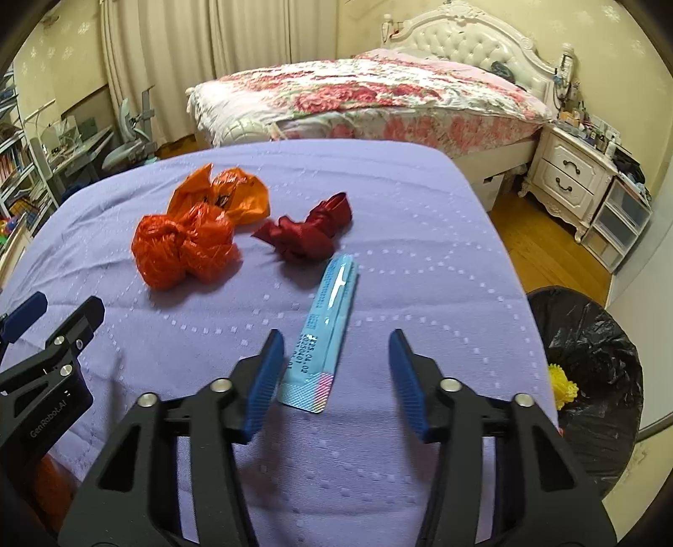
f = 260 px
i need the depth for the spot at pixel (x=316, y=129)
(Unit: centimeters) Number only.
47.2
Report the depth value at the spot at pixel (x=242, y=337). (Unit: centimeters) Number only.
13.3
Let me know the depth of the spot at pixel (x=229, y=226). (Unit: centimeters) Number only.
15.8
How much is the distance from the spot at pixel (x=316, y=129) to the spot at pixel (x=229, y=226) (centimeters)? Number only.
40.9
Pick the nearer of the spot at pixel (x=477, y=333) and the spot at pixel (x=492, y=460).
spot at pixel (x=492, y=460)
how far away is the spot at pixel (x=180, y=282) from the camera in this shot
(Unit: centimeters) Number only.
15.8
What distance separates the spot at pixel (x=354, y=324) from the camera (centimeters)? Number only.
13.7
need distance the spot at pixel (x=492, y=460) to the spot at pixel (x=242, y=337)
(Unit: centimeters) Number only.
14.6
